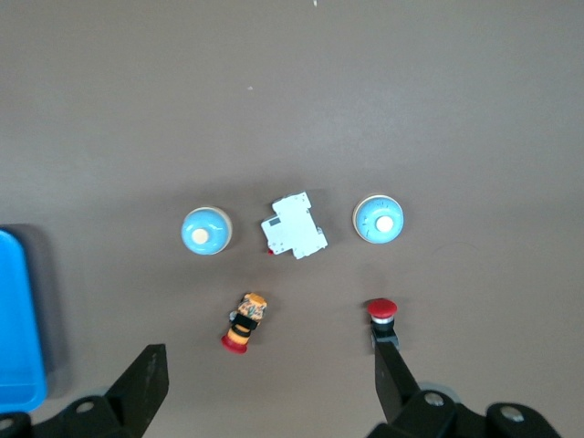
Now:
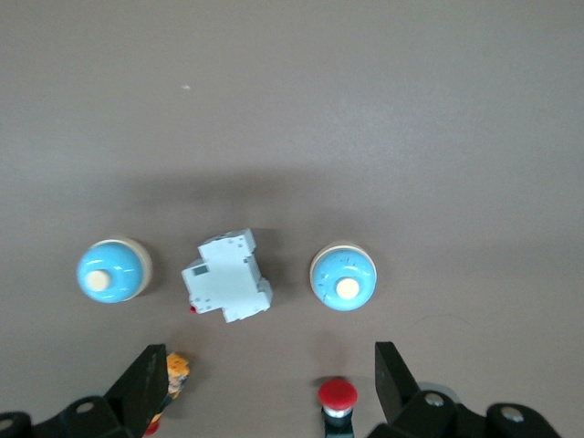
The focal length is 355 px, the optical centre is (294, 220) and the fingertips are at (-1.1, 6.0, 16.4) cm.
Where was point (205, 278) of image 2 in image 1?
[278, 227]
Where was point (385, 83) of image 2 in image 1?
[397, 72]
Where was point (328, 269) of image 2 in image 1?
[367, 213]
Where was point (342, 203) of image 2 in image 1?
[373, 164]
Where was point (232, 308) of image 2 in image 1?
[300, 248]
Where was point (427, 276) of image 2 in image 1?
[441, 214]
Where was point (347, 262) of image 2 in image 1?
[382, 205]
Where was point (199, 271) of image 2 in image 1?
[273, 222]
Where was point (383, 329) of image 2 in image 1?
[412, 257]
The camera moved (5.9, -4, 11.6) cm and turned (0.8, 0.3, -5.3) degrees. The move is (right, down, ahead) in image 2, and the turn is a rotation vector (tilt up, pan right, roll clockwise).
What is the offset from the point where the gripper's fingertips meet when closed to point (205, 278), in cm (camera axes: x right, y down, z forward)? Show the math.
Match in image 1: (278, 227)
Lens distortion: small
Corrected for the turn = (278, 227) rotated by (-0.8, -0.3, 5.3) degrees = (275, 230)
Parallax in x = 275 - 205 = 70 px
Pixels from centre = 275 - 294 = -19 px
Depth = (focal length * move right - pixels from centre * move ahead) / parallax = (355 * 5.9 - (-19) * 11.6) / 70 = (2094.5 - (-220.4)) / 70 = 2314.9 / 70 = 33.1 cm
Right of the camera = (x - centre x) * depth / focal length = (205 - 294) * 33.1 / 355 = -8.3 cm
Down from the camera = (y - centre y) * depth / focal length = (278 - 220) * 33.1 / 355 = 5.4 cm
Offset = (right, down, depth) - fingertips = (-8.3, 5.4, 33.1) - (-1.1, 6.0, 16.4) = (-7.2, -0.6, 16.7) cm
Is that point where the fingertips would close? no
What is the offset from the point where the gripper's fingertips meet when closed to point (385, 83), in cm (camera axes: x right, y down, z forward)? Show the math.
Match in image 1: (397, 72)
Lens distortion: small, but there's too little parallax to triangulate reliably
Estimated depth ~ 32.1 cm
Right of the camera = (x - centre x) * depth / focal length = (385 - 294) * 32.1 / 355 = 8.2 cm
Down from the camera = (y - centre y) * depth / focal length = (83 - 220) * 32.1 / 355 = -12.4 cm
Offset = (right, down, depth) - fingertips = (8.2, -12.4, 32.1) - (-1.1, 6.0, 16.4) = (9.3, -18.4, 15.7) cm
Is that point where the fingertips would close? no
